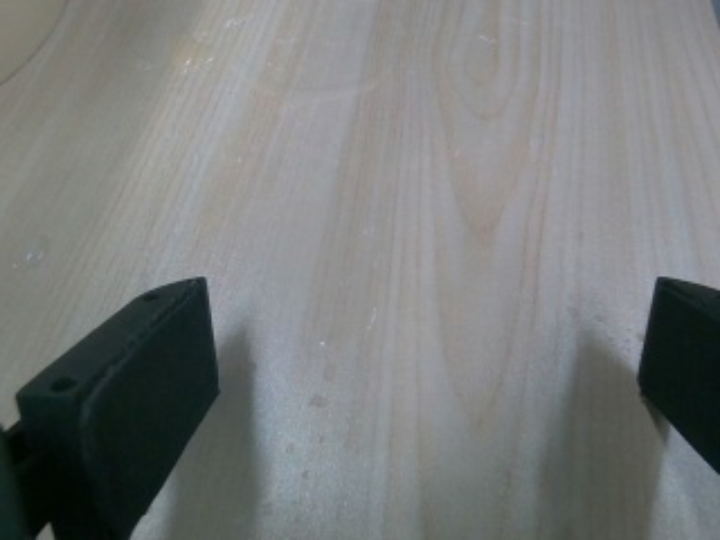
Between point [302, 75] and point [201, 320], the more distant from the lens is point [302, 75].
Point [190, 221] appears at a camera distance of 119 mm.
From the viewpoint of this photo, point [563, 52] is 144 mm away.
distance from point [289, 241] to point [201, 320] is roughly 37 mm
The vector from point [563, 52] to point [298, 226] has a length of 98 mm.
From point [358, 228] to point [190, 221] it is 41 mm.
